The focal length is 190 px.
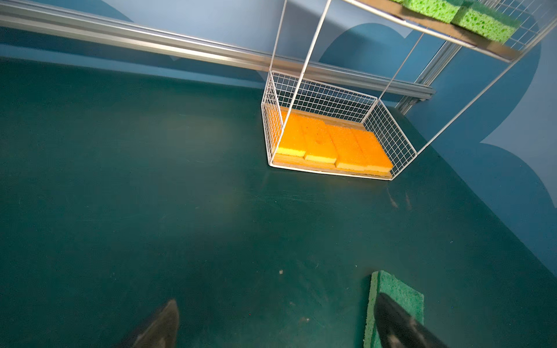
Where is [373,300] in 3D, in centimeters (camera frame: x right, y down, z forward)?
(13.5, 15.2, 26.9)

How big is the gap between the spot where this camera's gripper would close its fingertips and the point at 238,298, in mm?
161

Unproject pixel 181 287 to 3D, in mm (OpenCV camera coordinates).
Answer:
(-106, 110, 219)

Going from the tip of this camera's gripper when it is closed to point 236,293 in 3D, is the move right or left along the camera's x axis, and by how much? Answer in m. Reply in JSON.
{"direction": "left", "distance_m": 0.047}

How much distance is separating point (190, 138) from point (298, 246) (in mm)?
247

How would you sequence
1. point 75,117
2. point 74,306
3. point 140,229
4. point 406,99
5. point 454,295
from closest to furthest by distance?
point 74,306, point 140,229, point 75,117, point 454,295, point 406,99

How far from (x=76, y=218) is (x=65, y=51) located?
0.324 metres

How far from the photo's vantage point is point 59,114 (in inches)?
11.49

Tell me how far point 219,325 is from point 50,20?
1.553 ft

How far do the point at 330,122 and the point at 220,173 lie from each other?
313mm

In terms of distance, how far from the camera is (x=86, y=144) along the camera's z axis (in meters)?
0.278

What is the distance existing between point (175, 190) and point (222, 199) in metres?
0.066

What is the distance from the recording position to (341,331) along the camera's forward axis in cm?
24.2

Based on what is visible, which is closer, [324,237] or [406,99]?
[324,237]

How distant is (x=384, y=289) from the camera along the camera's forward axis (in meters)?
0.270

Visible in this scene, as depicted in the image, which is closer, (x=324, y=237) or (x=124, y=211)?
(x=124, y=211)

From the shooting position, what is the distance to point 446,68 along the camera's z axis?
1.940 feet

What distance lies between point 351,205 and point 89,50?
0.554 m

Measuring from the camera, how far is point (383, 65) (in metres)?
0.563

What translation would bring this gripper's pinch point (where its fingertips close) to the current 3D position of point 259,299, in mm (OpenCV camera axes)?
(-19, 81, 140)

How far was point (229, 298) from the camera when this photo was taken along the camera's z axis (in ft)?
0.743

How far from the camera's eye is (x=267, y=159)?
0.365 m

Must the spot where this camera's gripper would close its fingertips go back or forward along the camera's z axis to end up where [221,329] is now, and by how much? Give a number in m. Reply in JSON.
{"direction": "forward", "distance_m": 0.114}

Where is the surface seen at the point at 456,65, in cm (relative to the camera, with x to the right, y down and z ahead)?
(53.2, -32.3, 57.1)

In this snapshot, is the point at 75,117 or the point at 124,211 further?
the point at 75,117

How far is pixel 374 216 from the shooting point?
14.36 inches

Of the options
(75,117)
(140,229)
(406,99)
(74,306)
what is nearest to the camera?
(74,306)
